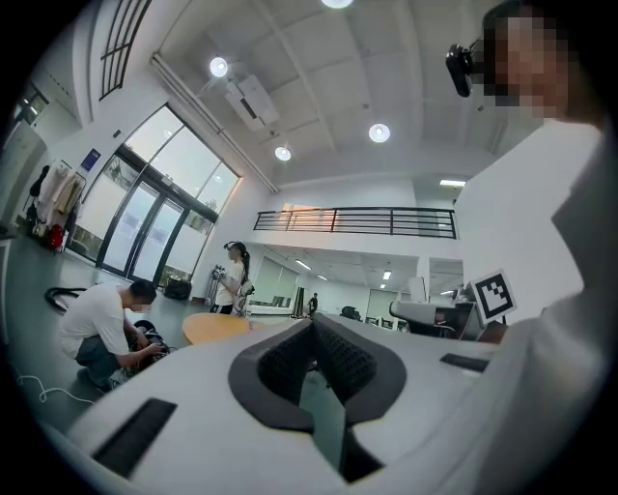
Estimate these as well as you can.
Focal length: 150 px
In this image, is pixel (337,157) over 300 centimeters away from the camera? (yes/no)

yes

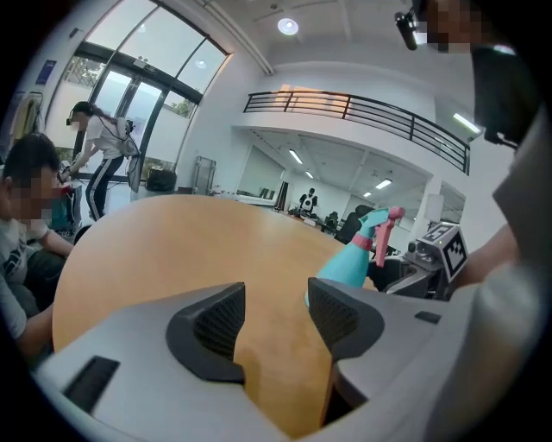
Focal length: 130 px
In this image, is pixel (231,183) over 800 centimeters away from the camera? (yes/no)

no

